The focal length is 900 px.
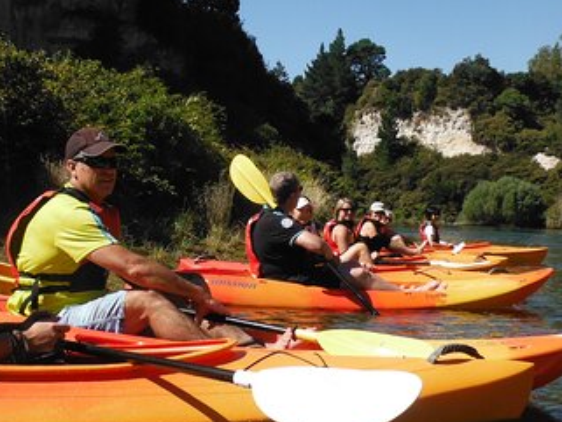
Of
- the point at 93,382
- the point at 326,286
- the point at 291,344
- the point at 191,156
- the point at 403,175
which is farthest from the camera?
the point at 403,175

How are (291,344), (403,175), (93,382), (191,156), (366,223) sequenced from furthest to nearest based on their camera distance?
(403,175) > (191,156) > (366,223) > (291,344) > (93,382)

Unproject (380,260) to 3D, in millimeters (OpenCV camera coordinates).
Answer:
(1341, 662, 12075)

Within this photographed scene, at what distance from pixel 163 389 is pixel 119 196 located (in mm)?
9471

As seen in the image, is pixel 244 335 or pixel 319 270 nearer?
pixel 244 335

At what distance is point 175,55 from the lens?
33.2 meters

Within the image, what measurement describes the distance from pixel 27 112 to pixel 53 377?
27.1 feet

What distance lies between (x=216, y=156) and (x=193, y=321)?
37.4 ft

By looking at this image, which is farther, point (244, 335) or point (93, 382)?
point (244, 335)

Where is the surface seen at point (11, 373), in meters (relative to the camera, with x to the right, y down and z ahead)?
(-1.23, 0.75, 4.06)

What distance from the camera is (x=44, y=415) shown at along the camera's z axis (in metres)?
3.95

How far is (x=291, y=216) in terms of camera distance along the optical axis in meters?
9.47

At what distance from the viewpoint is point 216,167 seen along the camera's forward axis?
52.6ft

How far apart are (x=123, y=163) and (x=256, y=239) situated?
411 centimetres

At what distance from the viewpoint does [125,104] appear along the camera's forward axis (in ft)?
46.4

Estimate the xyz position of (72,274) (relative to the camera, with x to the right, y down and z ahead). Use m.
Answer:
(-1.15, 0.35, 4.91)

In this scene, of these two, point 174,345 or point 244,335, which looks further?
point 244,335

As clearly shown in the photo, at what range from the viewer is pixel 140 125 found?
45.8 ft

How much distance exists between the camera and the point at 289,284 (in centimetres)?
956

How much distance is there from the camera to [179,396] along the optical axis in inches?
164

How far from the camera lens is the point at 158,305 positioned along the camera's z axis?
4856mm

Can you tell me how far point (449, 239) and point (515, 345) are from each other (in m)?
31.0

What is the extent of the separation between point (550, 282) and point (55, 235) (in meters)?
11.1
